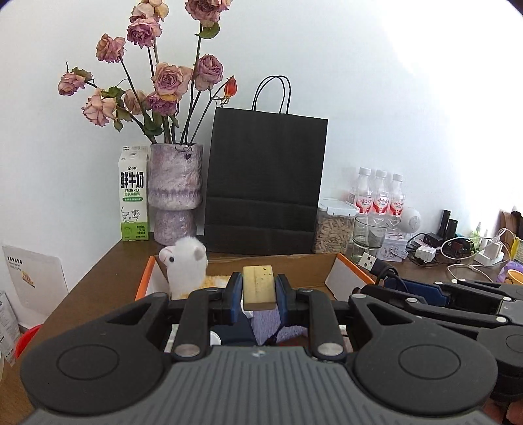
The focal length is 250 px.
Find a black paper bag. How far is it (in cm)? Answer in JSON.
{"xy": [265, 160], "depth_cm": 52.2}
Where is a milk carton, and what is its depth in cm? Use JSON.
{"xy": [133, 219], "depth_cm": 54.3}
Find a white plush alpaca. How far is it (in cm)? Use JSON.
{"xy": [186, 262], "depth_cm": 29.6}
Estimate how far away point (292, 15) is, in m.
0.50
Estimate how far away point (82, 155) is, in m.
0.57
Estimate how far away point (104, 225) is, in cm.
63.7
